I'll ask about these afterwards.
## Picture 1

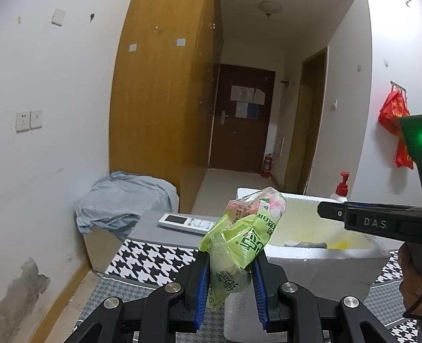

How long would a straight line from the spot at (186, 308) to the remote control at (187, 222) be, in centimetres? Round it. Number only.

43

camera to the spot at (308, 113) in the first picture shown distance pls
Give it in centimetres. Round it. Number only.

254

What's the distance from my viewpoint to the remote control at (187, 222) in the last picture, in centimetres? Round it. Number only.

49

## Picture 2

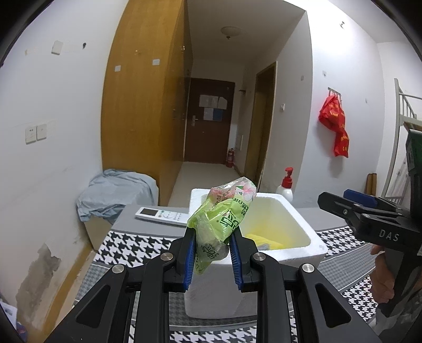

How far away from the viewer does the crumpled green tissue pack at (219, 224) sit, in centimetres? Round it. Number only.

10

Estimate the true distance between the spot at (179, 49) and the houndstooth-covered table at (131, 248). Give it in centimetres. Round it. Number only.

191

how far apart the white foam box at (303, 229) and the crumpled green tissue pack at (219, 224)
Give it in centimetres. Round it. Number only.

17

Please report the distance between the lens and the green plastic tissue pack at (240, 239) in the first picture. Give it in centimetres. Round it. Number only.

10

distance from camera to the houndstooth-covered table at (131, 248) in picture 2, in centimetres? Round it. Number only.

33

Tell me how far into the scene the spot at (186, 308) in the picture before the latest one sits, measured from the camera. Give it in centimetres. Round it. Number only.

7

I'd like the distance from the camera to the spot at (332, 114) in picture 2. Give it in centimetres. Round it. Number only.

104

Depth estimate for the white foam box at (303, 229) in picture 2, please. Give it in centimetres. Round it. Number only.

20

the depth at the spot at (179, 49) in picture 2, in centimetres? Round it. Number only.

131

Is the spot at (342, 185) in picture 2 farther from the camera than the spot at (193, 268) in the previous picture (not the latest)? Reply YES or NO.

YES.

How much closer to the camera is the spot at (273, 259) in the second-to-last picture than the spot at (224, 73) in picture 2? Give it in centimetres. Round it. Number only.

305

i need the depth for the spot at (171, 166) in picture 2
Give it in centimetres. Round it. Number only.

207

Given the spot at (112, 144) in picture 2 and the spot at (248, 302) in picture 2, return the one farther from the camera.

spot at (112, 144) in picture 2

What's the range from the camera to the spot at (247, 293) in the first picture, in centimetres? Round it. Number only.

17

